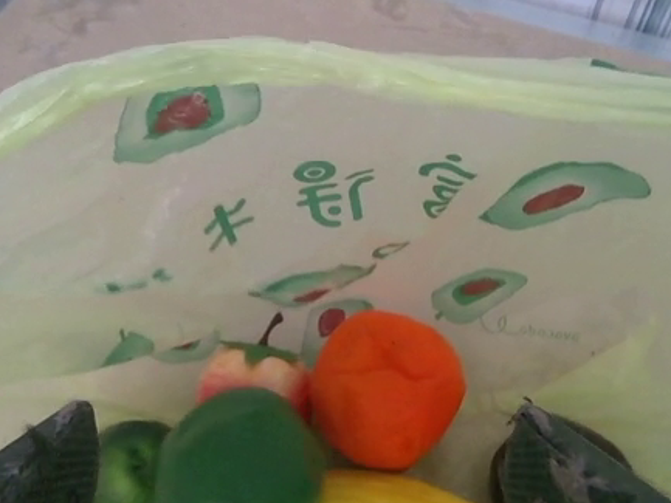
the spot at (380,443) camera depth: 27.0 cm.
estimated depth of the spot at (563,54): 42.8 cm.
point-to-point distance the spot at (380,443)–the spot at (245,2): 37.6 cm.
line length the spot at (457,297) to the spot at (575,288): 6.5 cm.
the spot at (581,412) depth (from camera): 32.2 cm.
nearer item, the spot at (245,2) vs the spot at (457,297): The spot at (457,297).
